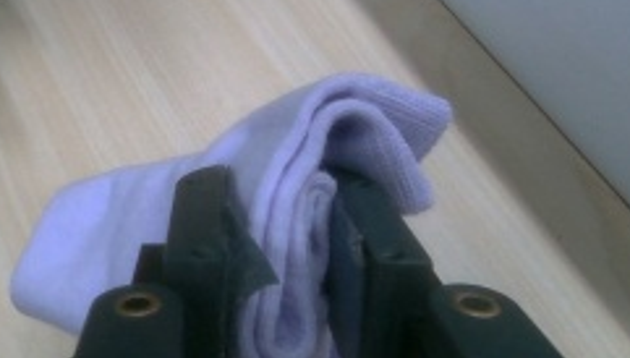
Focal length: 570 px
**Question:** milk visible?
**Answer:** No

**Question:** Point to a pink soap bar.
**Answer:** I can't tell, because I don't see any pink soap bar.

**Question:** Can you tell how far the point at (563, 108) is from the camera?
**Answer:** 21.4 cm

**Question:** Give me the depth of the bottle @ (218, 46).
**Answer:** This image doesn't seem to have a bottle in it.

